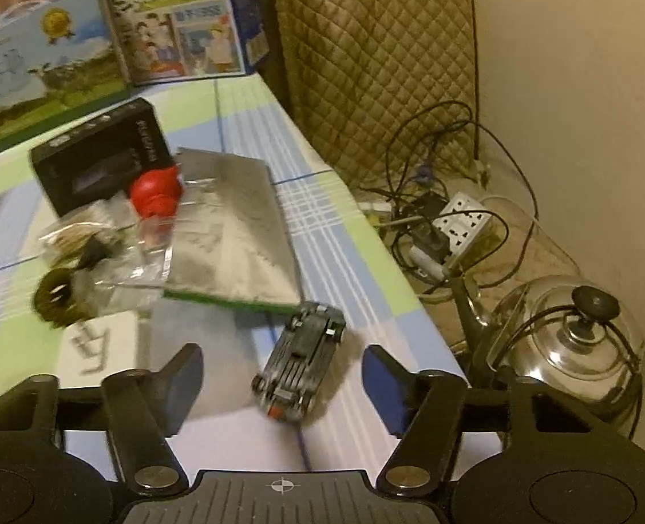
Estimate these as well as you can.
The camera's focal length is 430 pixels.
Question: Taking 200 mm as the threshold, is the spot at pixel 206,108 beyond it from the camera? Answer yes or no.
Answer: Yes.

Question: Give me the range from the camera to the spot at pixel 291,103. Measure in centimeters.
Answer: ~71.3 cm.

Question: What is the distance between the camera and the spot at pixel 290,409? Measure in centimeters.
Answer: ~20.5 cm.

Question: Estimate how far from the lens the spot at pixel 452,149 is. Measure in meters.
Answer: ~0.880 m.

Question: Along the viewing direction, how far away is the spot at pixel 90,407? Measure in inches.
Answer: ~3.1 in.

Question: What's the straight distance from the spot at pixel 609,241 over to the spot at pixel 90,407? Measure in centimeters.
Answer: ~76.0 cm.

